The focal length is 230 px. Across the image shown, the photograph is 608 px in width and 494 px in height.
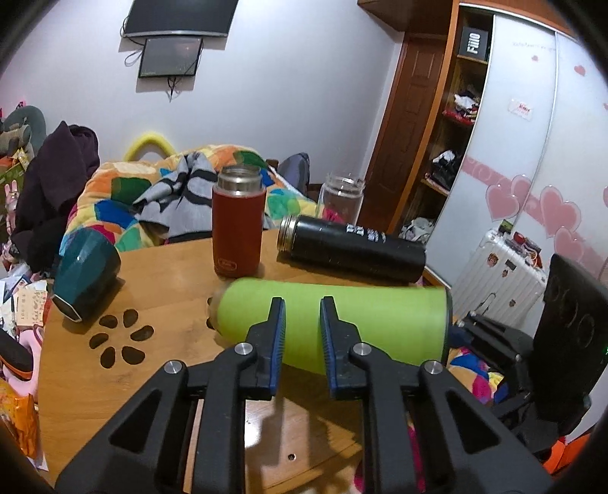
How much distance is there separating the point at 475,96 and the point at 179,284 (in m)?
2.08

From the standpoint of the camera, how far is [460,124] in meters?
1.14

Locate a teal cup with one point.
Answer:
(86, 269)

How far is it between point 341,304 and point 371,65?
2568mm

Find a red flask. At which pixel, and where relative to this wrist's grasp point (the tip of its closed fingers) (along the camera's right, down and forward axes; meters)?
[238, 224], offset (-0.070, -0.057, 0.112)

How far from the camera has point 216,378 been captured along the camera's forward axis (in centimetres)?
6.2

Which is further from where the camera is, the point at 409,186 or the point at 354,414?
the point at 409,186

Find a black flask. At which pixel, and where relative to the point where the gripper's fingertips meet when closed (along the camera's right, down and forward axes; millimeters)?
(353, 250), offset (65, -29, 175)

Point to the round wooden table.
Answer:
(79, 397)

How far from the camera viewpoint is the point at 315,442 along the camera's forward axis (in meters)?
0.13

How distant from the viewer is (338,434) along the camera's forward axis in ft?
0.45

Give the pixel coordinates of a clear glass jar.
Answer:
(342, 198)

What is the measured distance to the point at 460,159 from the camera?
1.31 metres

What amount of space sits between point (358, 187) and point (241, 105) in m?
1.61

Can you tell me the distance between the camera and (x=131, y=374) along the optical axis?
0.14 metres

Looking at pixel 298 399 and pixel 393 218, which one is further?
pixel 393 218

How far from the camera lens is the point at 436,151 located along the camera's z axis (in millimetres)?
1366

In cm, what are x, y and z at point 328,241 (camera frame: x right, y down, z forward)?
(3.2, -0.6, 30.5)

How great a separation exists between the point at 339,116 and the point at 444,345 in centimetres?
233.7

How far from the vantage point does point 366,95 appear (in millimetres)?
1997

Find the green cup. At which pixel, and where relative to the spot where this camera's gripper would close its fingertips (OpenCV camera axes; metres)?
(380, 323), offset (0.041, 0.007, -0.014)

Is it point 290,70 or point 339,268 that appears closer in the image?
point 339,268

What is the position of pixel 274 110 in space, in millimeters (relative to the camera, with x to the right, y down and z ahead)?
(-236, -1098, 1663)
